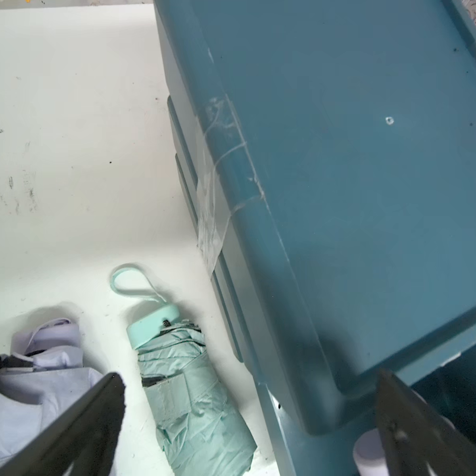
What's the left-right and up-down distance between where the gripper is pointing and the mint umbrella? Left 5.7 centimeters / down 13.9 centimeters.
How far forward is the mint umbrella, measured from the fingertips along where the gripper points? 9.7 centimeters.
